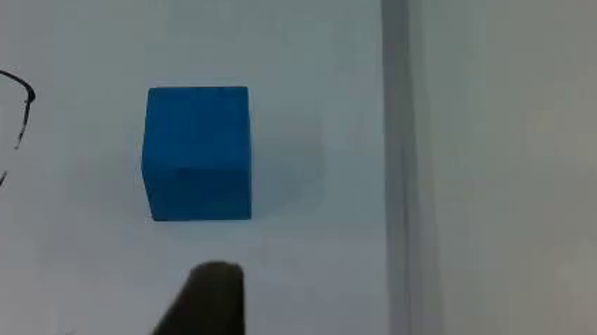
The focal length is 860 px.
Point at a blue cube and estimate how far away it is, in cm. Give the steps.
Pixel: (198, 125)
Opposite edges: (196, 87), (196, 219)
Size in the image = 219 - 87 = 132 px
True size ≈ 6.6 cm
Depth = focal length * true size / size in the image = 860 * 6.6 / 132 = 43.0 cm
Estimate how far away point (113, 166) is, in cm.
45.7
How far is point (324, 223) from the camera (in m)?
0.43
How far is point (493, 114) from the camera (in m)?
0.47
